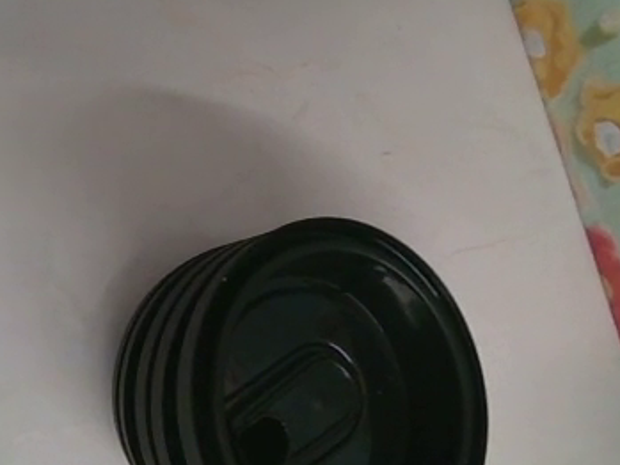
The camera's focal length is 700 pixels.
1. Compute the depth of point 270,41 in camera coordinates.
9.3 inches
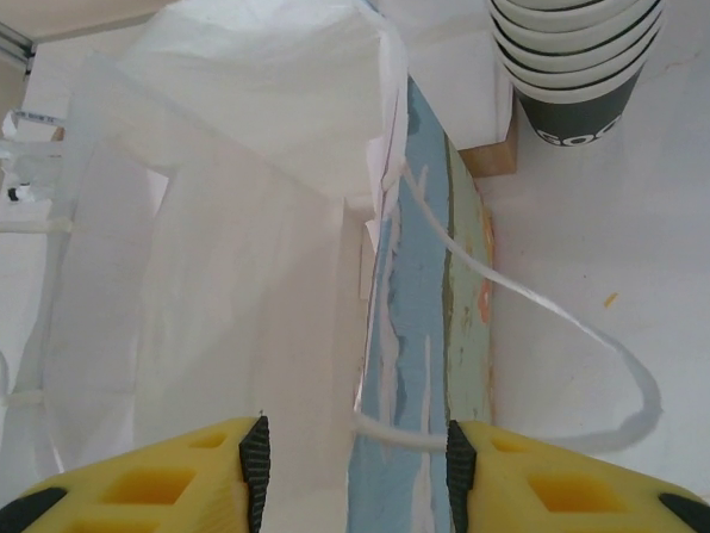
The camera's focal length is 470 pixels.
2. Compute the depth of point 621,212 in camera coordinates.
13.0 inches
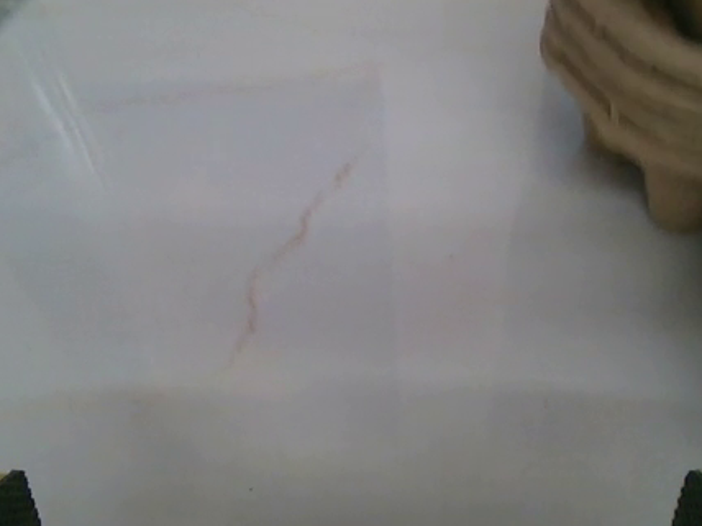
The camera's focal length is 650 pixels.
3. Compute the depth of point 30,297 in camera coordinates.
8.4 inches
